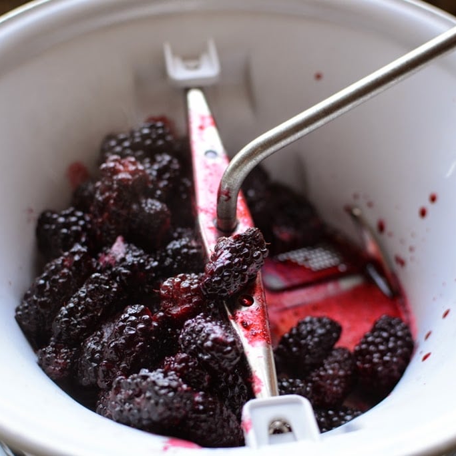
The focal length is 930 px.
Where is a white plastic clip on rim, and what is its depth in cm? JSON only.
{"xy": [278, 420], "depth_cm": 22.0}
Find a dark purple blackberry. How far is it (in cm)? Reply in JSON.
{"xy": [52, 294], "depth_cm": 26.6}
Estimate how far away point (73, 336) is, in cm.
25.6
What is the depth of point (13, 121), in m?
0.294
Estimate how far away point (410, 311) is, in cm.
31.0
